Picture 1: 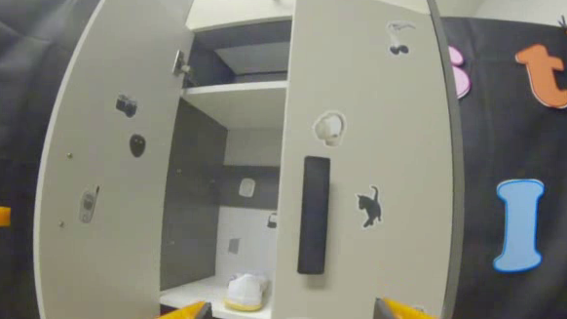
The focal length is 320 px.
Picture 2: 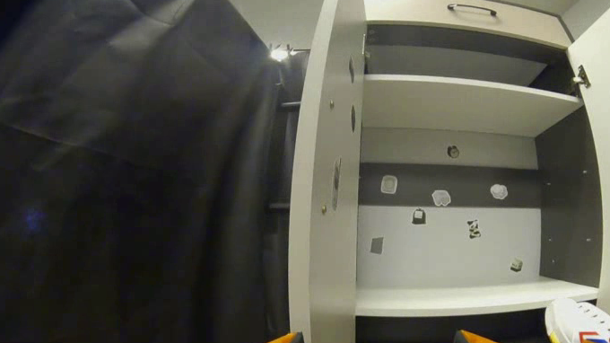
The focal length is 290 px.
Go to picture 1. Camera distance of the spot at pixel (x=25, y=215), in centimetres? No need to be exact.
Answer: Maybe 82 cm.
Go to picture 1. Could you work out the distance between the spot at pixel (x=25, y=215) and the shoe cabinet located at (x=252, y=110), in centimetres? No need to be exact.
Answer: Just about 94 cm.
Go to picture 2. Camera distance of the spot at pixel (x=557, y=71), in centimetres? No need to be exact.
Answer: Estimated at 45 cm.
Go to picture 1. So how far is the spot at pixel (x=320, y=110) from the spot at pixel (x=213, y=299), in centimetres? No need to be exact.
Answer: Looks like 44 cm.
